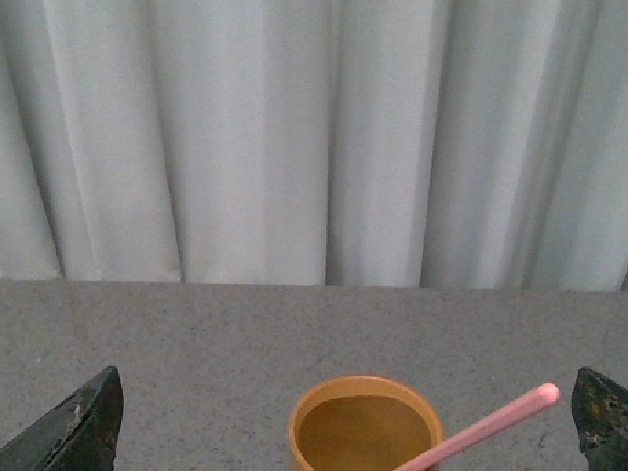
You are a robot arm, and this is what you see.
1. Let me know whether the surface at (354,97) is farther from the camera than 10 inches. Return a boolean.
true
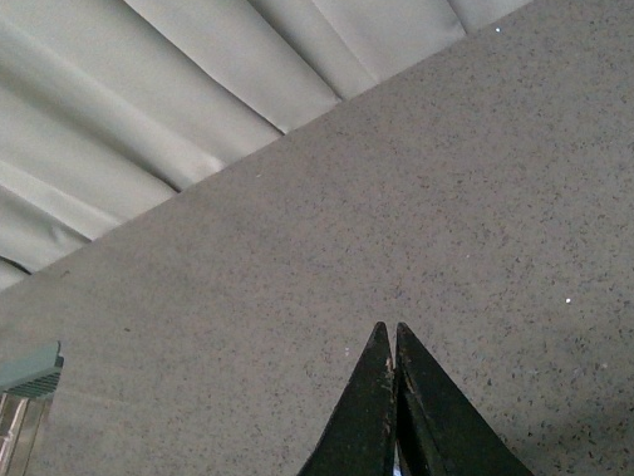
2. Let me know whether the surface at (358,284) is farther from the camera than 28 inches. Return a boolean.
false
